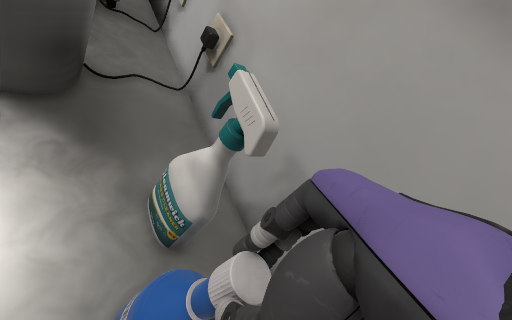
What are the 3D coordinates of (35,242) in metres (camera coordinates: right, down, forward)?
(-0.259, 0.097, 0.279)

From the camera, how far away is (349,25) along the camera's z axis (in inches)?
12.70

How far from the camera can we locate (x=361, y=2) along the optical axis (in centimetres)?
31.1

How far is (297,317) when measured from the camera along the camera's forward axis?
0.08 meters

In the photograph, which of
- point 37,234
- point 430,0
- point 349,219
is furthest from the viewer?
point 37,234

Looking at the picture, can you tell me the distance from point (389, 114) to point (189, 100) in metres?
0.48

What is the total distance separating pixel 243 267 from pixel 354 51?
0.31m

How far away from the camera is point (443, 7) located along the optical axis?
0.25m

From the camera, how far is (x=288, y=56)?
396 mm

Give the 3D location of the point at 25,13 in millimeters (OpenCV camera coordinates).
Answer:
(-284, -181, 293)

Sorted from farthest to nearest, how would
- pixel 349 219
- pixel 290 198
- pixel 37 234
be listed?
pixel 37 234, pixel 290 198, pixel 349 219

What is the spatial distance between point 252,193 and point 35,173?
0.33 meters

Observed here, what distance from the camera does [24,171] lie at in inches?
12.36

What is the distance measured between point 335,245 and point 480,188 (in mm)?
248

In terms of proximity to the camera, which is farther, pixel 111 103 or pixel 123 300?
pixel 111 103

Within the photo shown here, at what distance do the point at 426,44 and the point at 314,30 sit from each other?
0.16 m

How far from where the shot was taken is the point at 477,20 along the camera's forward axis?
23.2 centimetres

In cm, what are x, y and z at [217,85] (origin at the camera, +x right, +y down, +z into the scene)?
(-8.8, -17.0, 54.0)

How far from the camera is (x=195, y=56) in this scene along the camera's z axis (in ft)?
1.99

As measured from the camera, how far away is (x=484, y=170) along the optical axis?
0.23 m

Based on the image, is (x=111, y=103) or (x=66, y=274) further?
(x=111, y=103)

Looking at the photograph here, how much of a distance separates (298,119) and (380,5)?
0.18m

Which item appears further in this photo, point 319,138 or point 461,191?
point 319,138
